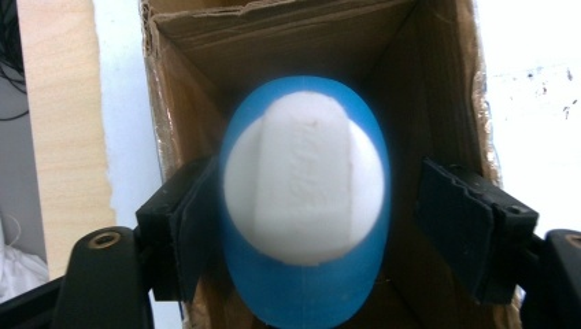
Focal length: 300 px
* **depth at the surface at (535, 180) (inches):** 9.6
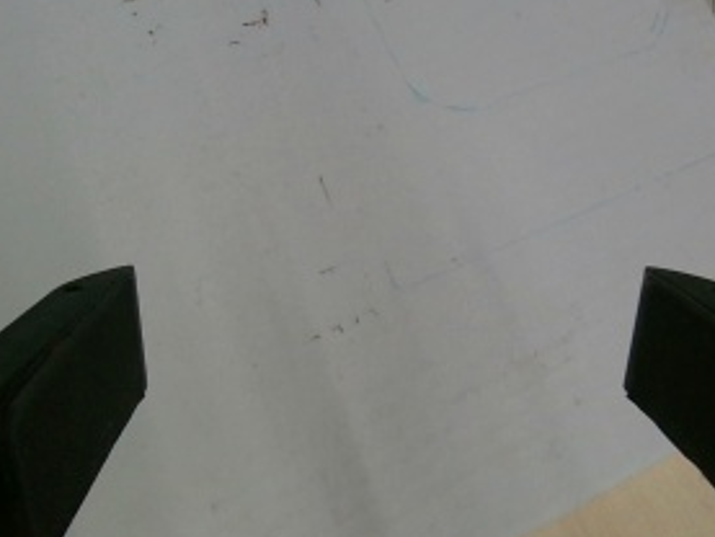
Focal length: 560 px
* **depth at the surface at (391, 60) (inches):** 11.6
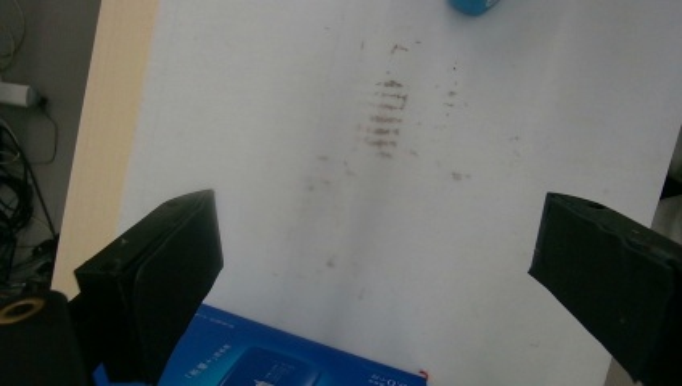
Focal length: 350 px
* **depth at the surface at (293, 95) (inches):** 13.5
